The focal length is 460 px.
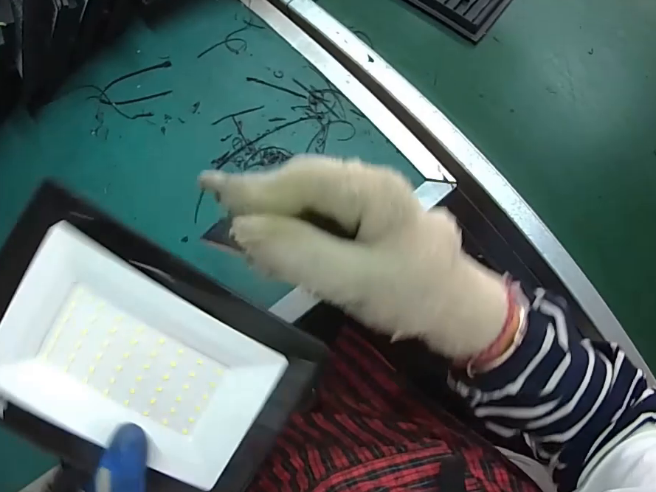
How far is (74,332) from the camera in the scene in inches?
8.23

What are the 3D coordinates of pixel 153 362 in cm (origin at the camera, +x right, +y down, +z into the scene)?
(-9.4, 6.5, 23.1)

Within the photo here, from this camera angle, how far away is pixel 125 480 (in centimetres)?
19.4

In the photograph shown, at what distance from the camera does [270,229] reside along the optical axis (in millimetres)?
214

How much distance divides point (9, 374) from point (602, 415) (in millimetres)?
363

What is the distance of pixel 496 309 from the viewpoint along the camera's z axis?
0.242 meters

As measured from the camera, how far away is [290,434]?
517 mm

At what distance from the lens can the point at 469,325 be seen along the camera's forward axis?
0.790 feet

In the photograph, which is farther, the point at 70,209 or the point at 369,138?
the point at 369,138

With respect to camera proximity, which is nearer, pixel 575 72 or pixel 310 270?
pixel 310 270

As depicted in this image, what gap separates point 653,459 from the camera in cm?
20.8

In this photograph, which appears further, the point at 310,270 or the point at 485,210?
the point at 485,210

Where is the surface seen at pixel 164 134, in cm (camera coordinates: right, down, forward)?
(-14.9, -10.3, 39.1)

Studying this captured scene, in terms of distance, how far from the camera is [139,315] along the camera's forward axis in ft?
0.745

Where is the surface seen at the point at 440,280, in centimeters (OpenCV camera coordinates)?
(5.6, 1.7, 22.1)

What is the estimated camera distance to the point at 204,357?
0.808ft

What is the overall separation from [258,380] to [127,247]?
10.5 cm

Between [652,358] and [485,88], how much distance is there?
1.021ft

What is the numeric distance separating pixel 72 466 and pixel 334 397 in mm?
338

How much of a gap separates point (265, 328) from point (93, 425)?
0.112m

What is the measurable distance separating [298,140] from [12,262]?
0.259m
